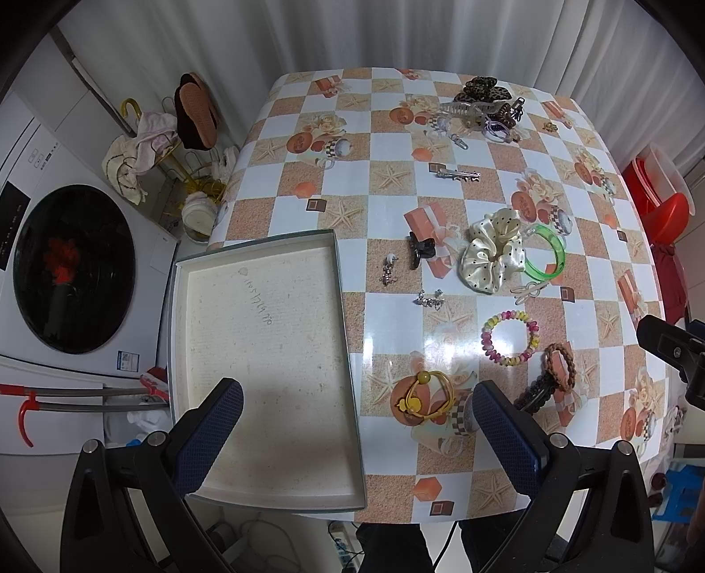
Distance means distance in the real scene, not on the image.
Point (548,356) and point (520,436) are 25.4 cm apart.
The camera is separated from point (327,106) by 41.6 cm.
The vector from point (274,464) to point (265,377) has a length of 10.0 cm.
Point (548,356) sits 24.8 cm from the camera.
Along the viewing axis, point (274,464) lies beyond point (520,436) by 17.7 cm.
The segment joining point (468,99) and point (327,106) has a length of 25.7 cm.
